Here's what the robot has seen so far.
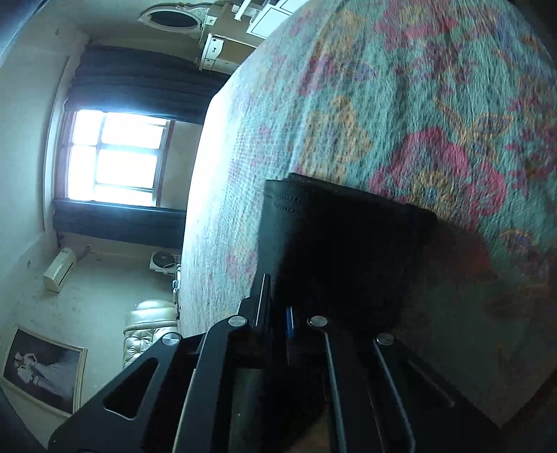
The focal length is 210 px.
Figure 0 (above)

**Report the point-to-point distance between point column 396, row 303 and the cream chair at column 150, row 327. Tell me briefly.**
About 2.19 m.

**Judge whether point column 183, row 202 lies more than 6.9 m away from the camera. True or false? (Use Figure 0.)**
false

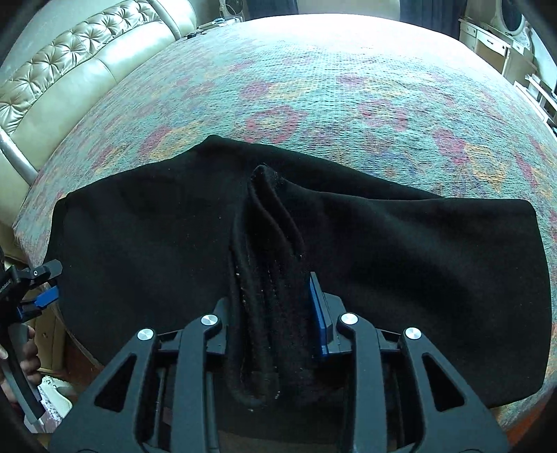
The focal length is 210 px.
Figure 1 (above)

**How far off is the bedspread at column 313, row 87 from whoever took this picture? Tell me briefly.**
Estimated at 0.26 m.

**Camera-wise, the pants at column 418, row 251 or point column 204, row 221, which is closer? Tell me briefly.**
The pants at column 418, row 251 is closer.

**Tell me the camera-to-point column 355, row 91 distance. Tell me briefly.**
0.25 m.

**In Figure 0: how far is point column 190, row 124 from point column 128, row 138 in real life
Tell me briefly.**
Somewhere around 1.08 m.

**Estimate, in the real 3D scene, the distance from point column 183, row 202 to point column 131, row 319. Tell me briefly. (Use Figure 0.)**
Around 2.00 m, point to point.

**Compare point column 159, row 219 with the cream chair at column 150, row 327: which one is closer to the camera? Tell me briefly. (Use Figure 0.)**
the cream chair at column 150, row 327

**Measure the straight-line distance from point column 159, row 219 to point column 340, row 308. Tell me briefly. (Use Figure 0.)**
Around 3.41 m, point to point.

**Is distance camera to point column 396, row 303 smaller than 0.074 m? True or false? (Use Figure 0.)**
false

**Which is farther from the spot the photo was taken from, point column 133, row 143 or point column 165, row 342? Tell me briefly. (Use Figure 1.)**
Point column 133, row 143 is farther.

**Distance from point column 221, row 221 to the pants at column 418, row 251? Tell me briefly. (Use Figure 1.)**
I'd say 0.14 m.

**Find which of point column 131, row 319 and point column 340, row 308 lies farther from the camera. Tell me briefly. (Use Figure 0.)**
Point column 131, row 319 is farther.

